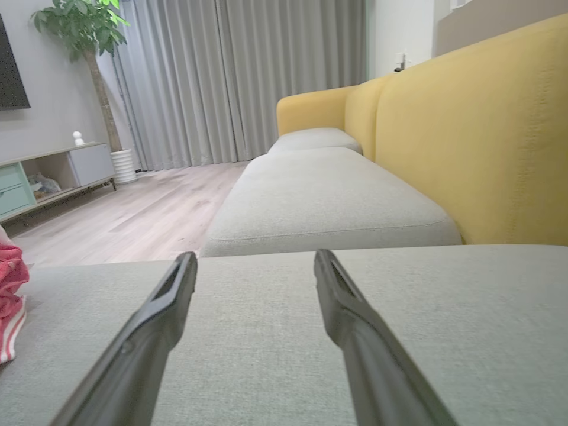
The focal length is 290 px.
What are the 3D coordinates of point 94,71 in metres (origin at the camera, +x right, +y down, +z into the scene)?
(-1.903, -1.432, 2.837)

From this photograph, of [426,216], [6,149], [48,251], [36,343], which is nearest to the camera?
[36,343]

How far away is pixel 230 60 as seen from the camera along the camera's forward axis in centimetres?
335.7

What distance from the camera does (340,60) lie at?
331.6 cm

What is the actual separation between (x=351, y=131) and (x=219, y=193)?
1069mm

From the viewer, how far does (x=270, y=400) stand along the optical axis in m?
0.20

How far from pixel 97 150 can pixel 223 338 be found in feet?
9.56

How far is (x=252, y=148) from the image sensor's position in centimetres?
364.8

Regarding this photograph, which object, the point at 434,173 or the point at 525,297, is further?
the point at 434,173

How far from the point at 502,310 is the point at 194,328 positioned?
297 millimetres

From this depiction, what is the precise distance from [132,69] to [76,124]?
111.5 cm

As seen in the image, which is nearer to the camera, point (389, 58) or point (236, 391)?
point (236, 391)

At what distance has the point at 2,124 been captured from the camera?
1987mm

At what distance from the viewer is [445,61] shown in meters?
0.83

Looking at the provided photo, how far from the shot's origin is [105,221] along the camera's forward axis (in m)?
1.90

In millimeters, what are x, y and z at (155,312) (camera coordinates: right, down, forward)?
(-36, 28, 77)

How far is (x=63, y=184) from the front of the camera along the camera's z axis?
2.33 metres

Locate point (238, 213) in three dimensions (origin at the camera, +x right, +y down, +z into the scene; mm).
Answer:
(-112, 1, 704)

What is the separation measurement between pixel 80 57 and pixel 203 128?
142.1 cm

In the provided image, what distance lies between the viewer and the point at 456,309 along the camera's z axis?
293 mm

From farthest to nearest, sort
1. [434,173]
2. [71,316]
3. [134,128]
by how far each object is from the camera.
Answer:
[134,128] → [434,173] → [71,316]

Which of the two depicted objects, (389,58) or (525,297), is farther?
(389,58)

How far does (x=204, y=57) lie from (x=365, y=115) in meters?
2.46
